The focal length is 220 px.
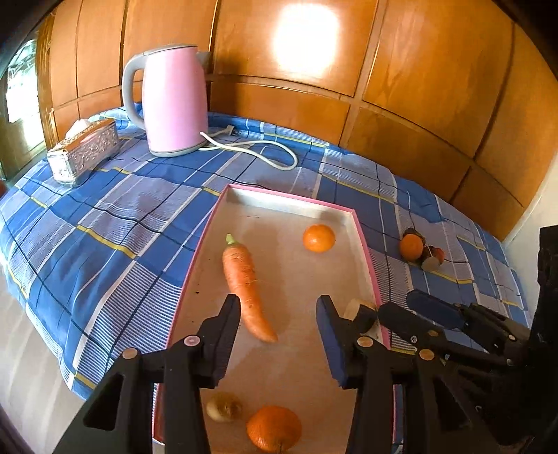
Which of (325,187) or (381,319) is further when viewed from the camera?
(325,187)

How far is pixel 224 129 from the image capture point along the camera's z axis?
488mm

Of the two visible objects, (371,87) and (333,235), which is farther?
(371,87)

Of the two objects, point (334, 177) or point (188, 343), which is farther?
point (334, 177)

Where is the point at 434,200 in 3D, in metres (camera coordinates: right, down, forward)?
(0.403, -0.110, 0.436)

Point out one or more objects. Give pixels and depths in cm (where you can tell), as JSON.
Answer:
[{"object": "pink kettle", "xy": [173, 101], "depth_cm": 30.3}, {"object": "pink-rimmed tray", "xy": [360, 242], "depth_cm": 25.6}, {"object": "white cord", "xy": [257, 155]}, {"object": "carrot", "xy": [244, 283], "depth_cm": 18.5}, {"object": "orange", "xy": [318, 238], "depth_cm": 24.5}, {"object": "brown kiwi", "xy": [223, 407], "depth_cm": 11.9}]

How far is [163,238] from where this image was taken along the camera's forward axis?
0.236 metres

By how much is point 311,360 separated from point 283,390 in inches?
1.50

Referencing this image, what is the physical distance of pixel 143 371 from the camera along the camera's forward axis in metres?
0.061

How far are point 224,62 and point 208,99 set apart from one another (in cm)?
11.5

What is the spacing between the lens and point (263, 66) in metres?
0.383

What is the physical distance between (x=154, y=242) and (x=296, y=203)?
7.67 inches

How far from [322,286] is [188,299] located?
14.0cm

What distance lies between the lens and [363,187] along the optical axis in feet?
1.329

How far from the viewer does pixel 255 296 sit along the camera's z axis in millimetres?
183

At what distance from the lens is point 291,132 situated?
48.3 cm

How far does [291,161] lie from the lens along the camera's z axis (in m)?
0.413

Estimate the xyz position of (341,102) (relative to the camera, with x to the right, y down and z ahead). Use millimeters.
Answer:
(152, -334, 413)
